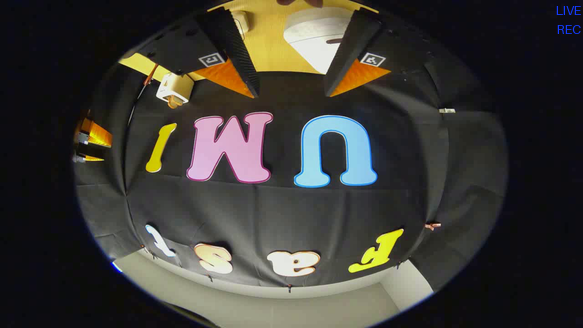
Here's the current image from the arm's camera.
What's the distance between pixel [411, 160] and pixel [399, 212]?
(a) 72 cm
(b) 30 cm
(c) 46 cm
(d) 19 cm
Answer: b
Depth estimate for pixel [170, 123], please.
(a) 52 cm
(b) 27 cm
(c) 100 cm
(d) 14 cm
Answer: a
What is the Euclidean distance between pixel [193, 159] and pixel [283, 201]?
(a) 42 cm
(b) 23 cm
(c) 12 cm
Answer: a
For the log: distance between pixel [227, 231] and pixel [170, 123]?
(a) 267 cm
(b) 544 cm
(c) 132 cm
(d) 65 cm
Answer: d
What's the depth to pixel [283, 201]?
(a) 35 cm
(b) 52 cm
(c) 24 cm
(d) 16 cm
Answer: b
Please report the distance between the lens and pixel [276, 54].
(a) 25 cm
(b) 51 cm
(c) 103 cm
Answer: b
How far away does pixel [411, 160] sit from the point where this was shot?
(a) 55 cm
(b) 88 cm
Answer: a
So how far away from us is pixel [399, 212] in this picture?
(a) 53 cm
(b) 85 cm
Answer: a
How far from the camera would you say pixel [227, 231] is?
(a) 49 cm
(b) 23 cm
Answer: a
